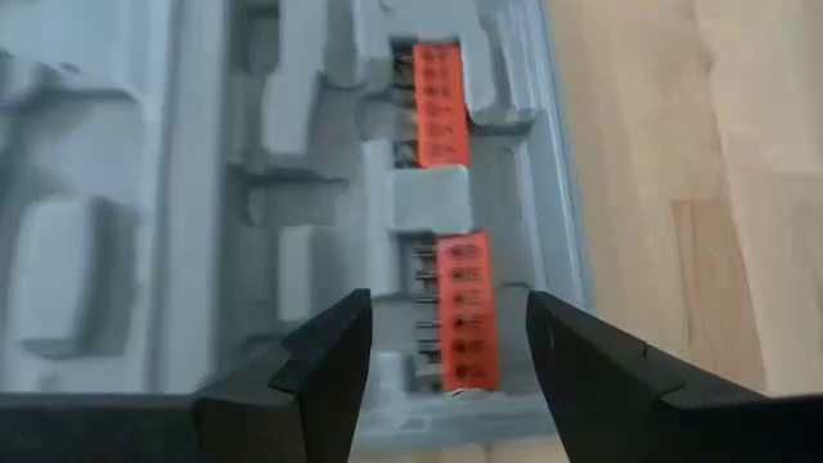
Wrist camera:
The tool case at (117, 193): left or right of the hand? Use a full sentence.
To grasp the tool case at (117, 193), the jaws have to slide left.

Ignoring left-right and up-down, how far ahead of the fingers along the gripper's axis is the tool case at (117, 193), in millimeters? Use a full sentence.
The approach depth from the fingertips to the tool case at (117, 193) is about 33 millimeters.

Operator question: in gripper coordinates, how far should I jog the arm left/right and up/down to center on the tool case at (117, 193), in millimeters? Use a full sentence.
To line the gripper up with the tool case at (117, 193) in its own frame, it should move 107 millimeters to the left and 23 millimeters up.

